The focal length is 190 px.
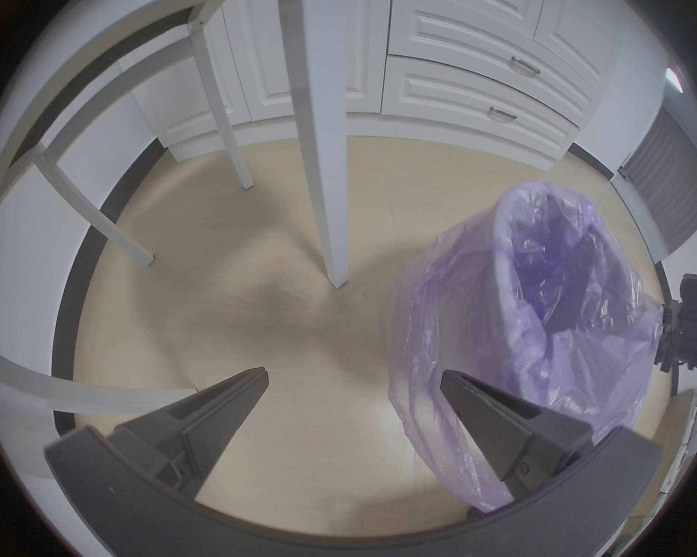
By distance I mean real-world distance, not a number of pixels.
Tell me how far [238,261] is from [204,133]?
0.552 metres

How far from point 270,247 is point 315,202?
0.785 feet

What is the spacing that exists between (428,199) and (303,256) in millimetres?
320

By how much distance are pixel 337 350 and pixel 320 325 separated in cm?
4.8

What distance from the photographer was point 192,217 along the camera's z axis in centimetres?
41.6

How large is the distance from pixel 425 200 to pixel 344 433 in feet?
1.620

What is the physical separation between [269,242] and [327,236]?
22.3cm

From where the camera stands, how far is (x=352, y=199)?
42.4 centimetres

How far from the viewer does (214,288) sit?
33.3cm

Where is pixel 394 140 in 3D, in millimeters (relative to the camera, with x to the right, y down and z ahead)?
(149, -455, 547)

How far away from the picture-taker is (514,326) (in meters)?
0.068

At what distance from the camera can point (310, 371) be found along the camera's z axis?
10.95 inches

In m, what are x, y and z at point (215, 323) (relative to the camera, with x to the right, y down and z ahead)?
(-0.241, 0.082, 0.305)

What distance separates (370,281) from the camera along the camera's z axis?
34.0 cm

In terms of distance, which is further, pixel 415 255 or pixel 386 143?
pixel 386 143

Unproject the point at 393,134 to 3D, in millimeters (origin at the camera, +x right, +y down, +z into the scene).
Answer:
(148, -480, 546)

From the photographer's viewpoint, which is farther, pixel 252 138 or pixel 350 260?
pixel 252 138

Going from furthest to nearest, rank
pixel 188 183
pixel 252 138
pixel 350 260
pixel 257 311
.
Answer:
pixel 252 138 → pixel 188 183 → pixel 350 260 → pixel 257 311

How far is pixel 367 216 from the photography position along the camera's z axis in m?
0.403

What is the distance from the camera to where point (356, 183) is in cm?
44.9

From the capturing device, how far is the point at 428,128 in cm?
50.8

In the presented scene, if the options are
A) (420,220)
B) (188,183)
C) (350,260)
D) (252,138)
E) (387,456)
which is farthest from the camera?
(252,138)

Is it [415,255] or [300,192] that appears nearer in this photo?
[415,255]
